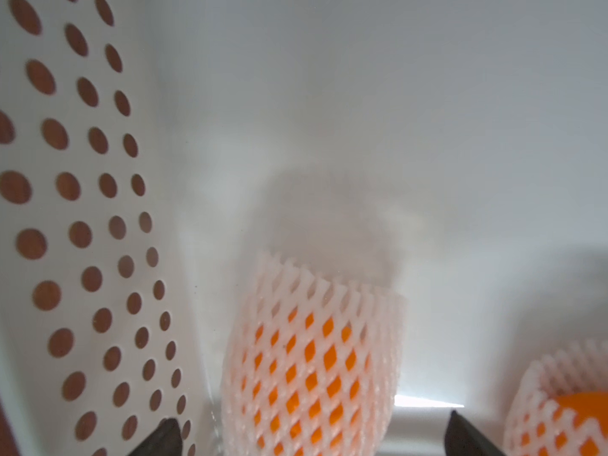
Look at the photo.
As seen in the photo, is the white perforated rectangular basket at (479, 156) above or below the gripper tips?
In the photo, the white perforated rectangular basket at (479, 156) is above the gripper tips.

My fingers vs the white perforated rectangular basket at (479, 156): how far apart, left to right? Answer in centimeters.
Probably 7.0 cm to the right.

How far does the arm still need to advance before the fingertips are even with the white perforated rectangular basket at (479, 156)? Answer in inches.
The white perforated rectangular basket at (479, 156): 2.6 in.

